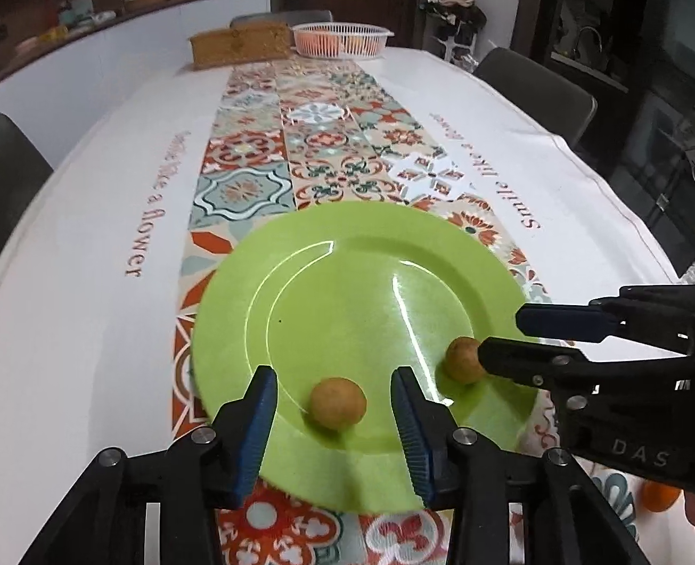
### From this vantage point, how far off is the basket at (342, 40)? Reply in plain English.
Maybe 64.1 centimeters.

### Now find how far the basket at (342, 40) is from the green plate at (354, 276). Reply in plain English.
Roughly 71.7 centimeters in a straight line.

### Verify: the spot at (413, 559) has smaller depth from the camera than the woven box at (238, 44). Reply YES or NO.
YES

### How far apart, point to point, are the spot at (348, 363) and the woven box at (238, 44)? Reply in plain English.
About 81.1 centimeters.

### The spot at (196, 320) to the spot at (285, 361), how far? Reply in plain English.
It's about 5.9 centimeters.

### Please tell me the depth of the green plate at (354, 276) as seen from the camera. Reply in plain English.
22.9 centimeters or so.

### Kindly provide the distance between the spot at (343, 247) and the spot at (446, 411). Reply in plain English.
About 16.7 centimeters.

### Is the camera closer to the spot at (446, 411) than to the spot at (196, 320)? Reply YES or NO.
YES

